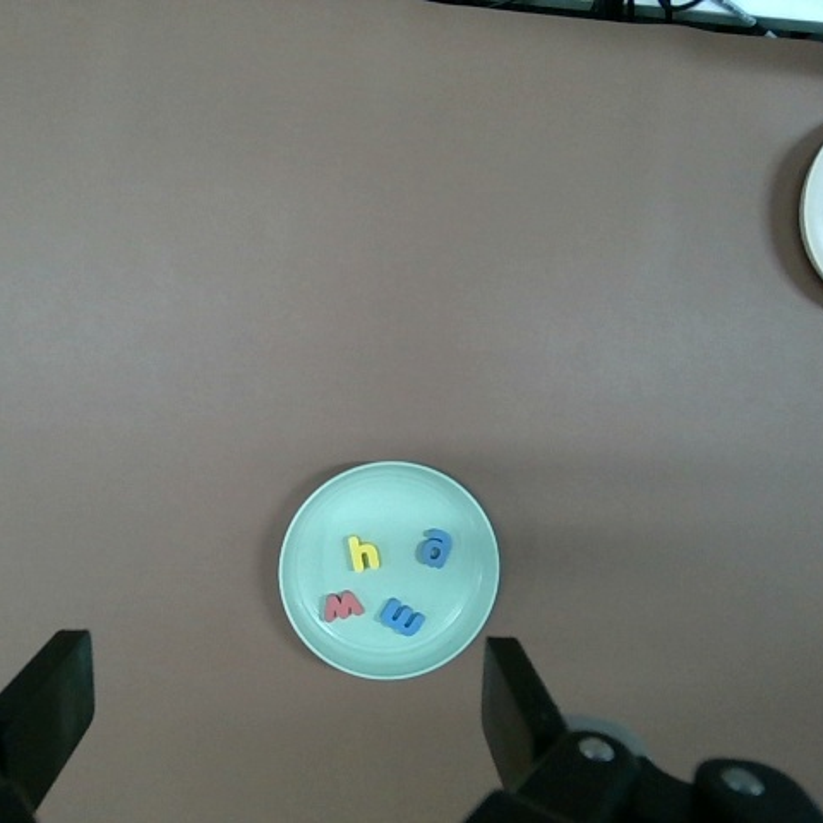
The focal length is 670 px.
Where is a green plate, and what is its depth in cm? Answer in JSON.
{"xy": [381, 504], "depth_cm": 61.4}
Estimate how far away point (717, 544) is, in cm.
64.6
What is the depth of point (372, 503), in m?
0.61
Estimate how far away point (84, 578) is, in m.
0.60
